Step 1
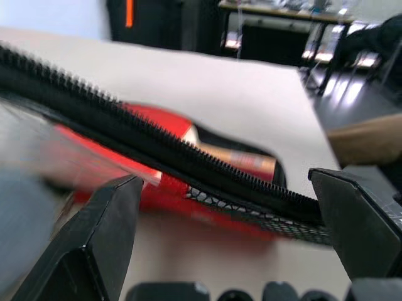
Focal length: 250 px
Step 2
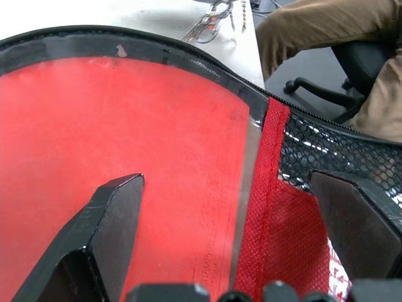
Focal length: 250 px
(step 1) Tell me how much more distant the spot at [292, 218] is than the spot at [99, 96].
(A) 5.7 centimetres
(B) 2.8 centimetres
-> B
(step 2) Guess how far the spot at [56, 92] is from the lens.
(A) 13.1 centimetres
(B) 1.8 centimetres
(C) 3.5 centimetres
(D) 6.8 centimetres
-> A
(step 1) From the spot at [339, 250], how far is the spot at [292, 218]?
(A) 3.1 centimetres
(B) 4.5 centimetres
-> A
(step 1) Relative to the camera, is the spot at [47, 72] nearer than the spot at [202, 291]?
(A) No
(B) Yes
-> A
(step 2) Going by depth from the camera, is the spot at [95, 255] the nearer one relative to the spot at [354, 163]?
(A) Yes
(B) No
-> A
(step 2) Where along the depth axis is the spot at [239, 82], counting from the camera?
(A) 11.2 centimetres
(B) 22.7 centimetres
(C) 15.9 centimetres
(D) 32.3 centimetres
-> C
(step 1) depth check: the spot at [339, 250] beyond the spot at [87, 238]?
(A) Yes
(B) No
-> A
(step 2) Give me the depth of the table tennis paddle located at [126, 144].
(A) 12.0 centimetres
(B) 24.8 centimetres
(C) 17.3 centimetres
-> A
